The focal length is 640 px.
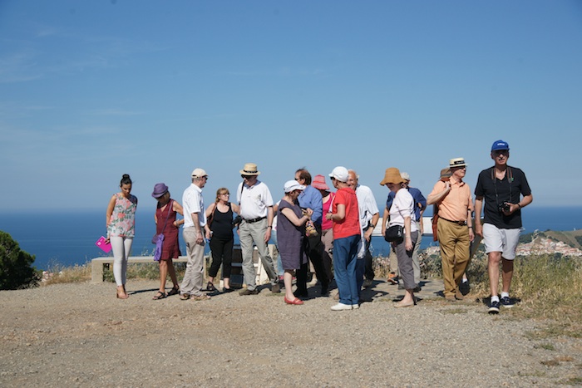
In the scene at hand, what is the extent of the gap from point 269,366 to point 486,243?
393cm

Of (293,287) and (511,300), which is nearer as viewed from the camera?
(511,300)

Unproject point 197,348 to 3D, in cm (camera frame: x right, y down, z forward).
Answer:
(-100, 166, 684)

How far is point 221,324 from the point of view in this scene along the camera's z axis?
324 inches

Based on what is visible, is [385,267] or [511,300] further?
[385,267]

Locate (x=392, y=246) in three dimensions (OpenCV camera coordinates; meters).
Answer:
(1.67, 0.86, 10.45)

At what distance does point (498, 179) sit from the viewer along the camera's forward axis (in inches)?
342

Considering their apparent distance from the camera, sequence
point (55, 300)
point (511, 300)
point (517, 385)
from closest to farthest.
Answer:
point (517, 385)
point (511, 300)
point (55, 300)

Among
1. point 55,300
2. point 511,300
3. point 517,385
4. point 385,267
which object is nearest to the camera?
point 517,385

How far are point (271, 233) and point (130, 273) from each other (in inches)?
177

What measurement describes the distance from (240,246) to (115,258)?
2.32 metres

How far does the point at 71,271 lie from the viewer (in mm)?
15039

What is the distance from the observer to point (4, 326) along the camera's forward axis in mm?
8469

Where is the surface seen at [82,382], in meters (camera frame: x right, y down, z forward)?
(-1.83, 1.65, 5.60)

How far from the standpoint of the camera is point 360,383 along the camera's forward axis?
17.9 feet

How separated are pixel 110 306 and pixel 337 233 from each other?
12.6ft

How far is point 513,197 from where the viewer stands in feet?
28.1

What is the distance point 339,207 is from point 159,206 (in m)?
3.66

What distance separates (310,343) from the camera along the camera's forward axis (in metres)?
6.99

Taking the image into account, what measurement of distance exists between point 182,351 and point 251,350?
725mm

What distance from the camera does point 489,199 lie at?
871cm

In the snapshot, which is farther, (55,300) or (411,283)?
(55,300)

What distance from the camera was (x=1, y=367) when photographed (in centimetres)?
615
